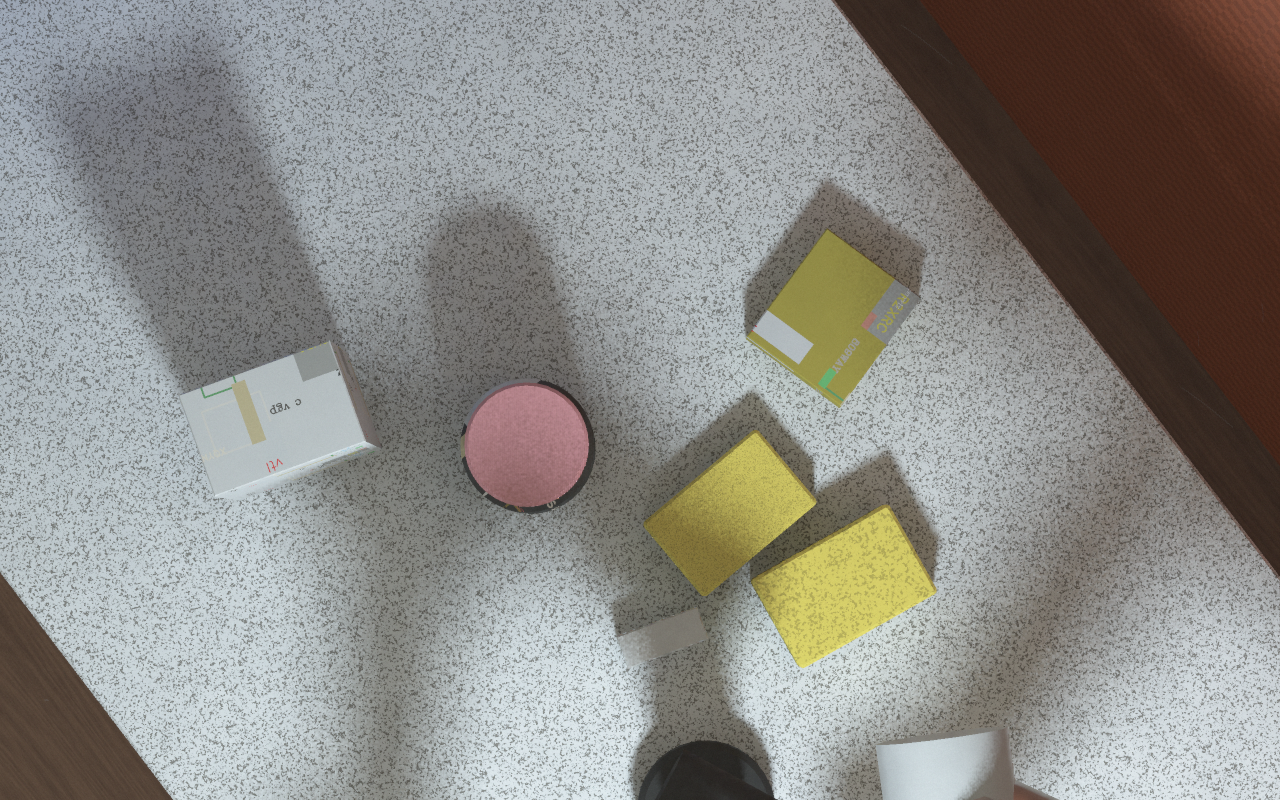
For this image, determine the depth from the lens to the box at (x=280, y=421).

Approximately 2.5 meters

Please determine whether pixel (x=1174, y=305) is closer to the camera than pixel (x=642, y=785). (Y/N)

N

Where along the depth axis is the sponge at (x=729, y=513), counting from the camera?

Approximately 2.7 meters

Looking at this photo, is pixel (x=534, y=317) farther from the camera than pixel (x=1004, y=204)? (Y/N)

N

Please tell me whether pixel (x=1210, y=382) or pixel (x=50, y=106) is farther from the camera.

Pixel (x=1210, y=382)

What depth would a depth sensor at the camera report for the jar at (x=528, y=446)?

Approximately 2.6 meters

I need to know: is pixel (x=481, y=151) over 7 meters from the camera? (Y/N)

N

